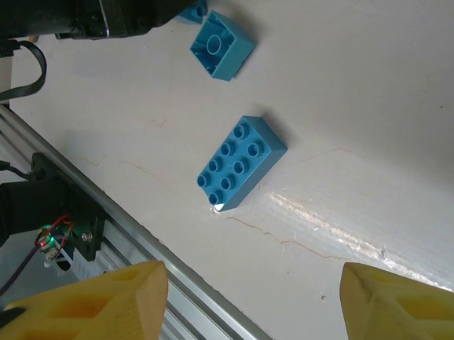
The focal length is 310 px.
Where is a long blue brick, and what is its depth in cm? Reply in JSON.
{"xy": [240, 162], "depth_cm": 19.6}
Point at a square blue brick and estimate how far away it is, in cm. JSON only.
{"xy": [222, 45], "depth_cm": 20.2}
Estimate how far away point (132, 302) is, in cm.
7.0
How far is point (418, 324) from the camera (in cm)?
5.9
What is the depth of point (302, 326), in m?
0.203
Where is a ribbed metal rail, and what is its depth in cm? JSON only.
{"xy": [118, 221], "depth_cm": 33.9}
